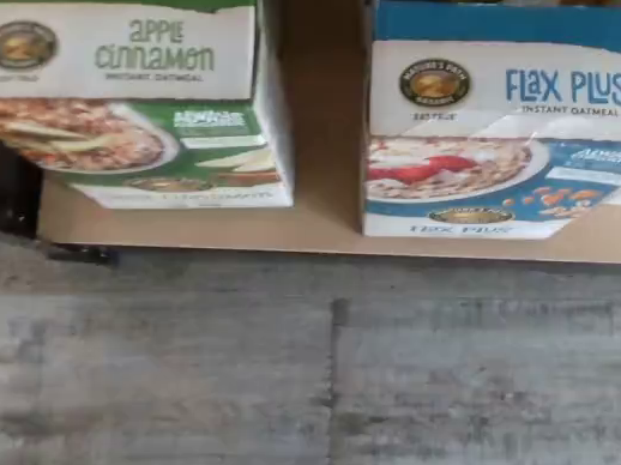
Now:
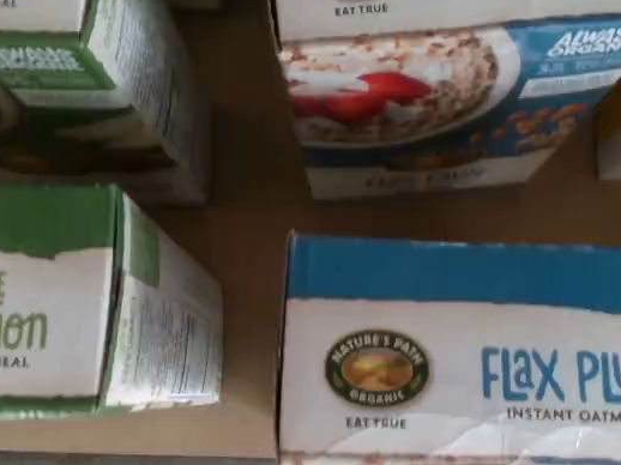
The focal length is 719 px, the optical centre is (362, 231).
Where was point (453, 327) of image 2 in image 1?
[485, 57]
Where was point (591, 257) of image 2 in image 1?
[582, 12]
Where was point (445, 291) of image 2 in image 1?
[480, 34]
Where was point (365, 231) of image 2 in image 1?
hidden
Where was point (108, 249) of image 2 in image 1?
[249, 6]
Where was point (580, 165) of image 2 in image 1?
hidden
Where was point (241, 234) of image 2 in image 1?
[306, 77]
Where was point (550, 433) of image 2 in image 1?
[550, 123]
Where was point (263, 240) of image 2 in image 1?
[324, 82]
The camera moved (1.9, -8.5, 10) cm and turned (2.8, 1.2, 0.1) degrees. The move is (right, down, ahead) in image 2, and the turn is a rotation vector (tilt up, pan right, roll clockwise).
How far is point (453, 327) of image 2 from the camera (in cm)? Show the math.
Match in image 1: (485, 57)
Lens distortion: small
With the camera's turn undone = (485, 57) rotated by (-2.8, -1.2, -0.1) degrees = (468, 94)
Shift in y = 94 - 327 = -233 px
Pixels from centre = 94 - 231 = -137 px
Depth = (focal length * move down - pixels from centre * move ahead) / shift = (719 * (-8.5) - (-137) * 10) / (-233) = (-6111.5 - (-1370)) / (-233) = -4741.5 / (-233) = 20.3 cm
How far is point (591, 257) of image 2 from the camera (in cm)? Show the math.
Match in image 1: (582, 12)
Lens distortion: small
With the camera's turn undone = (582, 12) rotated by (-2.8, -1.2, -0.1) degrees = (562, 51)
Shift in y = 51 - 257 = -206 px
Pixels from centre = 51 - 231 = -180 px
Depth = (focal length * move down - pixels from centre * move ahead) / shift = (719 * (-8.5) - (-180) * 10) / (-206) = (-6111.5 - (-1800)) / (-206) = -4311.5 / (-206) = 20.9 cm
